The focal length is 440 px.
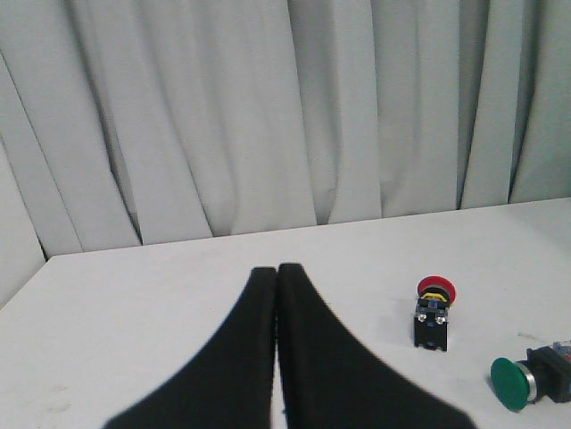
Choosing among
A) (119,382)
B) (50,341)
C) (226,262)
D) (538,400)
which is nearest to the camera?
(538,400)

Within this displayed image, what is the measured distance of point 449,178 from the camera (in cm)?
69.0

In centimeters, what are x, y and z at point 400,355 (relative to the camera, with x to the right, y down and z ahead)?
(11.1, 15.6, 42.8)

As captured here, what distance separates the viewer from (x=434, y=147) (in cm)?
67.1

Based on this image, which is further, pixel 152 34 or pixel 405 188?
pixel 405 188

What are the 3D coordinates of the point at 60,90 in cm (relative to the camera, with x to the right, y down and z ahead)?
(-30.2, -13.8, 58.9)

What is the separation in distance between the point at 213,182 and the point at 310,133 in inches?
6.52

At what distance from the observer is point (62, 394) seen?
0.427 m

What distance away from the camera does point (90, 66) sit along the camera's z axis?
596mm

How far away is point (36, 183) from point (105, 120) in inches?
5.57

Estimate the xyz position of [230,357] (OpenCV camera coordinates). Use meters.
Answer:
(-0.010, 0.028, 0.076)

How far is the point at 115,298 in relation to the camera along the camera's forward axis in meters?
0.576

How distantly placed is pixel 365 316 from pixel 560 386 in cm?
19.4

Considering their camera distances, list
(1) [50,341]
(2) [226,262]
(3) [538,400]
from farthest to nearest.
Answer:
1. (2) [226,262]
2. (1) [50,341]
3. (3) [538,400]

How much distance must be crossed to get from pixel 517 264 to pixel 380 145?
247 millimetres

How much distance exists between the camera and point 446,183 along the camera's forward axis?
69.6 centimetres

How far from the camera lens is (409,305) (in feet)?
1.653

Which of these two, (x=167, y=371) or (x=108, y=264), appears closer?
(x=167, y=371)

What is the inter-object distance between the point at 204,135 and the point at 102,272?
0.251 metres

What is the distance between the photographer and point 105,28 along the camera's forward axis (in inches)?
21.84

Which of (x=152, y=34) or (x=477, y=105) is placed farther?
(x=477, y=105)

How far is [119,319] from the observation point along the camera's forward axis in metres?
0.531

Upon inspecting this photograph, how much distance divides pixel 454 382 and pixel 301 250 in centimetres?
30.3
